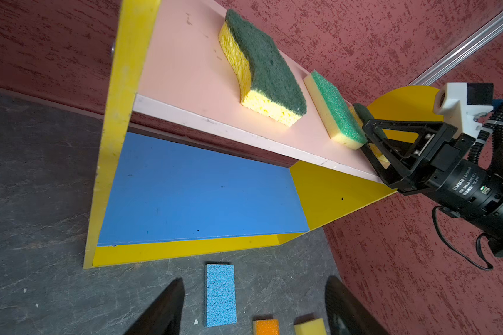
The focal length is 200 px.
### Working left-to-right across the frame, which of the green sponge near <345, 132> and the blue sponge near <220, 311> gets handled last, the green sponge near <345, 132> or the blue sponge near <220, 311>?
the green sponge

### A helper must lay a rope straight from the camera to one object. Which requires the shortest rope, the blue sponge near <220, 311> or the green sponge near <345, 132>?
the green sponge

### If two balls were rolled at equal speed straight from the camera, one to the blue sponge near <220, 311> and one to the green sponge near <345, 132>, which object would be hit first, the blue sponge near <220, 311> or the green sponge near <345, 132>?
the green sponge

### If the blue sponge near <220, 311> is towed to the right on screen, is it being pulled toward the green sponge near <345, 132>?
yes

